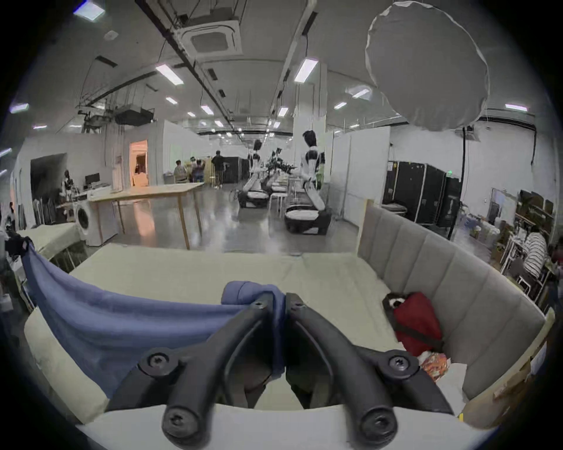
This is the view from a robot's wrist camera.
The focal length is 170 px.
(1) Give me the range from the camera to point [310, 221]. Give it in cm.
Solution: Approx. 239.7 cm
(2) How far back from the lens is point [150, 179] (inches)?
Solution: Approx. 208.2 in
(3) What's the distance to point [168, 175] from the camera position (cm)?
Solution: Approx. 542.6 cm
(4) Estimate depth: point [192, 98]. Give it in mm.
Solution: Approx. 4937 mm
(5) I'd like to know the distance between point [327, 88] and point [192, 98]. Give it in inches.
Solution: Approx. 216.1 in
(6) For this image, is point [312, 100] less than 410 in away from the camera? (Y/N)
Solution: Y
